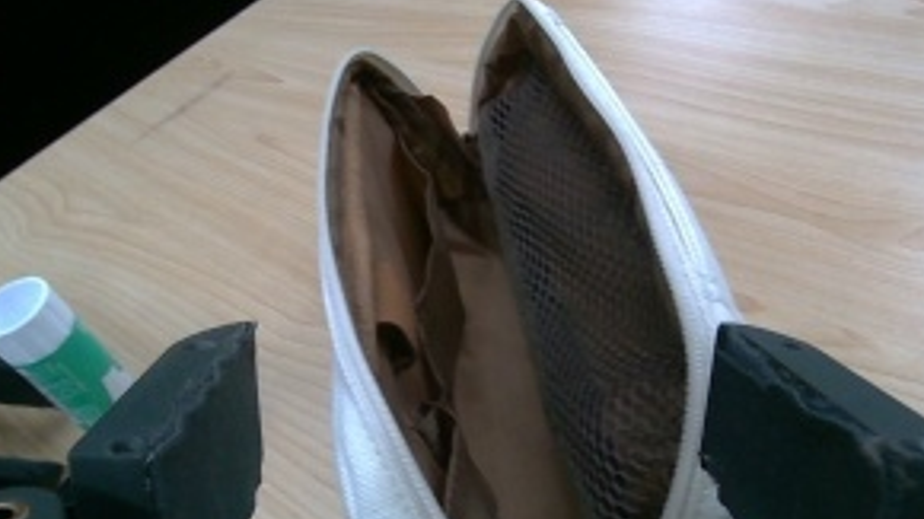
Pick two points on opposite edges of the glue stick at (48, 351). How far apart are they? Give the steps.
True size ≈ 2.3 cm
Edge pixels: (27, 373), (79, 321)
Apparent size = √((79 − 27)² + (373 − 321)²) = 74 px
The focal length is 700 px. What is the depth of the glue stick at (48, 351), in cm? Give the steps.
Depth = focal length × true size ÷ apparent size = 700 × 2.3 ÷ 74 = 21.8 cm
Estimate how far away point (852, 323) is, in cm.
24.9
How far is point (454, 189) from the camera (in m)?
0.320
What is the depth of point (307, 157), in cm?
40.4
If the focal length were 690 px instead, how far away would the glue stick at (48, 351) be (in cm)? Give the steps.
Depth = focal length × true size ÷ apparent size = 690 × 2.3 ÷ 74 = 21.4 cm
